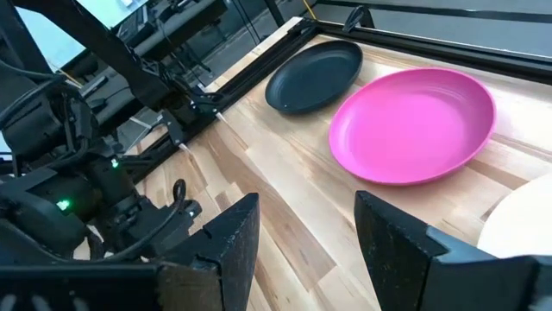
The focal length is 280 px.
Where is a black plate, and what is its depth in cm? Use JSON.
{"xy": [313, 79], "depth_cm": 55.3}
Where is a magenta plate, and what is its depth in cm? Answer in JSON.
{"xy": [412, 124], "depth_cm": 37.7}
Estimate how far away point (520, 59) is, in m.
0.345
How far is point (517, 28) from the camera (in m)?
1.559
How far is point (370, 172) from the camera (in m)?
0.358
